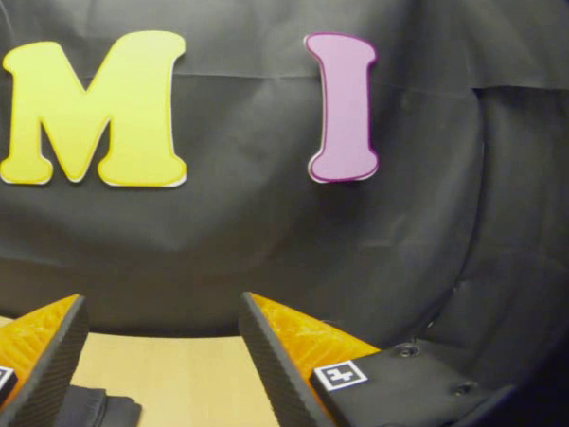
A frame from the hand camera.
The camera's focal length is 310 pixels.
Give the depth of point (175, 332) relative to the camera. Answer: 24.9 in.
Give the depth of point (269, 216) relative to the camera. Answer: 22.9 in.
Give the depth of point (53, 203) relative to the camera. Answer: 17.4 in.
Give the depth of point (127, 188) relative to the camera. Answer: 19.1 in.
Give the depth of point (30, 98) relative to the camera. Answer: 15.2 in.
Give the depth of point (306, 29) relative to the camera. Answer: 20.9 in.
